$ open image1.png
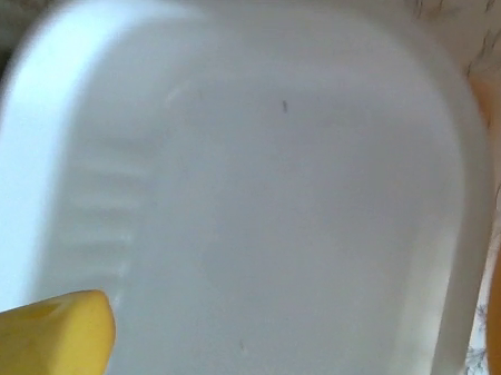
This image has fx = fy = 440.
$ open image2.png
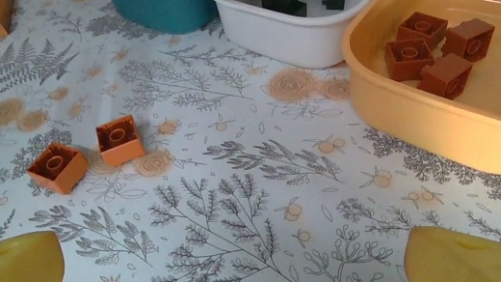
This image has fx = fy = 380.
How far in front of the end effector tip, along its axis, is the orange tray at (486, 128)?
12.4 cm
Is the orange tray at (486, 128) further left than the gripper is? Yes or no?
No
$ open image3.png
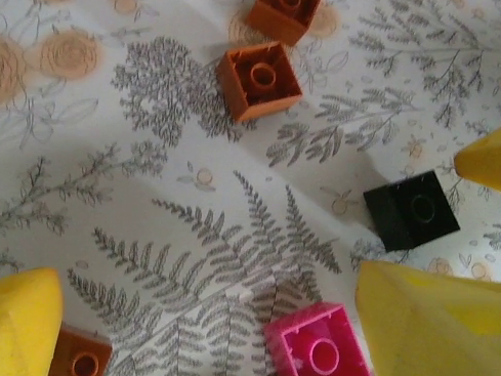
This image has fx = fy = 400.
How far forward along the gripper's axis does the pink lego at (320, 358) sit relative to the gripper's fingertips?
3.7 cm
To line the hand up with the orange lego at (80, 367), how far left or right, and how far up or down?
Left 4.5 cm, then down 6.2 cm
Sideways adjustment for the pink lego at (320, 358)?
Right 4.7 cm
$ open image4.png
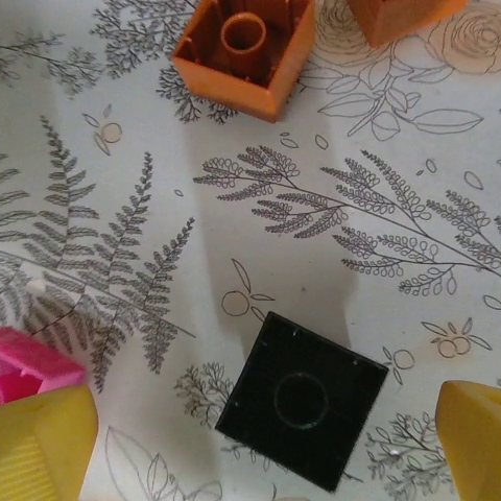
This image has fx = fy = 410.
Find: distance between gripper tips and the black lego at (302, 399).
1.0 cm
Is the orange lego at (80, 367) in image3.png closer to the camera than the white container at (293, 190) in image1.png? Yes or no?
Yes
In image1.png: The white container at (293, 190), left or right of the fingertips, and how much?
Left 1.0 cm
